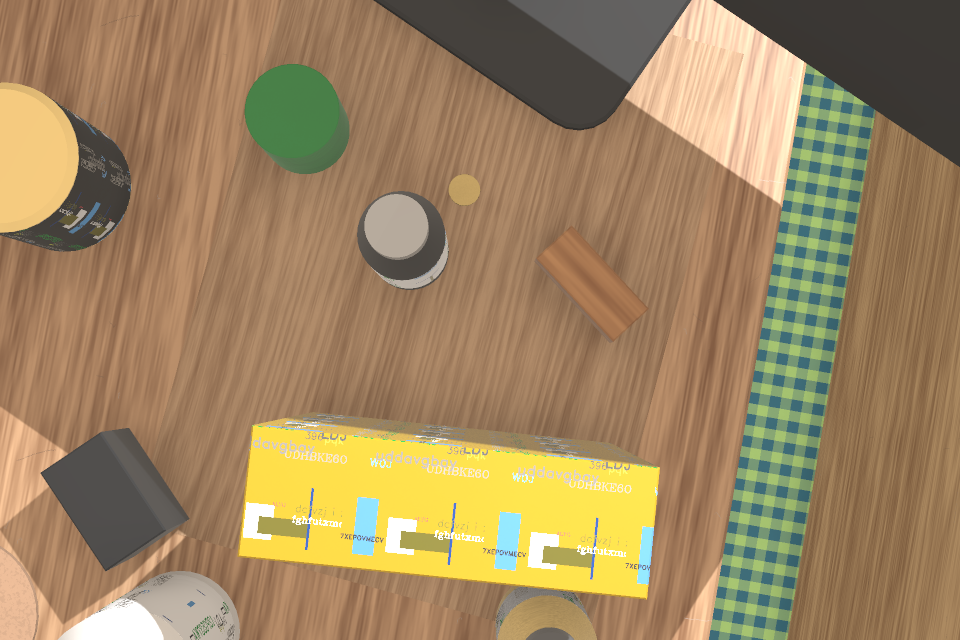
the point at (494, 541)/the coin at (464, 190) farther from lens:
the coin at (464, 190)
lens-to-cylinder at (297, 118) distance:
71.4 cm
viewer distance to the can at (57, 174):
66.0 cm
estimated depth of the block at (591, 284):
74.6 cm
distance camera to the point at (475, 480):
55.5 cm
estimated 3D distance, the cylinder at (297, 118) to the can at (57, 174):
12.7 cm
